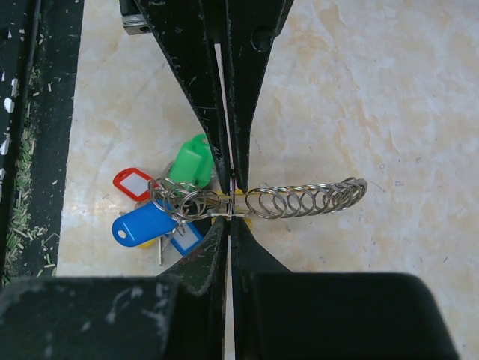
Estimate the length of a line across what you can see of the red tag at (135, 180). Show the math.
Real size ≈ 2.1 cm
Edges: (127, 194), (141, 172)
Size in pixels = √((141 − 127)² + (194 − 172)²) = 26 px
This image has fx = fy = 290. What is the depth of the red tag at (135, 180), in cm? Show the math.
Distance from the camera = focal length × real size ÷ size in pixels = 290 × 2.1 ÷ 26 = 23.4 cm
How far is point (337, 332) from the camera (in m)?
0.03
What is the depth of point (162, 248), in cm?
23.7
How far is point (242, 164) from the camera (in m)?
0.14
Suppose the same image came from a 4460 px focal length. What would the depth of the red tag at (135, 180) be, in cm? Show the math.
Distance from the camera = focal length × real size ÷ size in pixels = 4460 × 2.1 ÷ 26 = 360.2 cm
